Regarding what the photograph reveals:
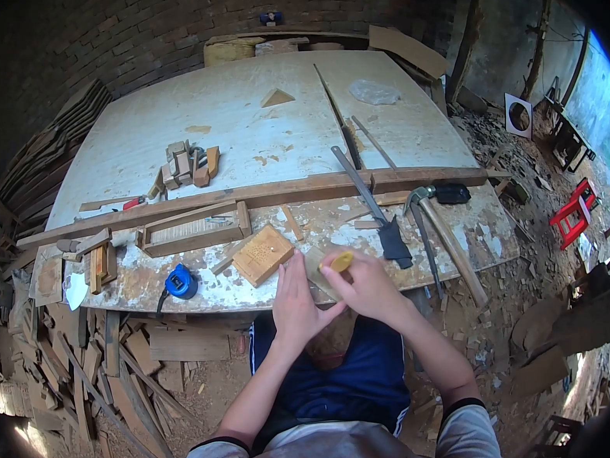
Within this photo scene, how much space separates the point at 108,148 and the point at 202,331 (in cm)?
96.9

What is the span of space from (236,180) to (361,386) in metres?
0.625

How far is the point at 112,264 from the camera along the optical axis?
45.6 centimetres

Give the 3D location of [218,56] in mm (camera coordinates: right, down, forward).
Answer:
(-561, -1173, 1231)

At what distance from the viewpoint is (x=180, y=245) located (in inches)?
18.20

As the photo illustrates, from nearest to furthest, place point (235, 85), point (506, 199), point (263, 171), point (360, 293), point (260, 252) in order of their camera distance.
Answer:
1. point (360, 293)
2. point (260, 252)
3. point (263, 171)
4. point (235, 85)
5. point (506, 199)

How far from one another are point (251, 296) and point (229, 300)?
45 millimetres

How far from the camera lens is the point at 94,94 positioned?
3.774 feet

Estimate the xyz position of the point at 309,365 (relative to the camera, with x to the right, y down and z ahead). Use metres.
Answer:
(0.017, 0.385, 0.596)

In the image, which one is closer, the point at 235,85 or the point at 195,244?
the point at 195,244

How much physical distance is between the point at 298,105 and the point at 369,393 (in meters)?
0.897

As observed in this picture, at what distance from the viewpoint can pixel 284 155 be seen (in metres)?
0.622

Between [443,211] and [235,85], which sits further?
[235,85]

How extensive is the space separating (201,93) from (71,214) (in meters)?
0.736

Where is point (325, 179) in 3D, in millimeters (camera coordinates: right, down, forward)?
(46, -107, 511)

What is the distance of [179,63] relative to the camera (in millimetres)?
1452

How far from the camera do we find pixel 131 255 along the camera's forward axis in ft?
1.592

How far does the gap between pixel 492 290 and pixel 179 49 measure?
9.511ft

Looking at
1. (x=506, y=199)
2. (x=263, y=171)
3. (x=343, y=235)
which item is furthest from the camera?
(x=506, y=199)

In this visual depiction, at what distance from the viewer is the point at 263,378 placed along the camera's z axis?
368 mm

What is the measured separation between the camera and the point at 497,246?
0.475 metres

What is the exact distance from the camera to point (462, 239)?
19.23 inches

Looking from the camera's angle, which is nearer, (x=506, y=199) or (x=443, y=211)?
(x=443, y=211)
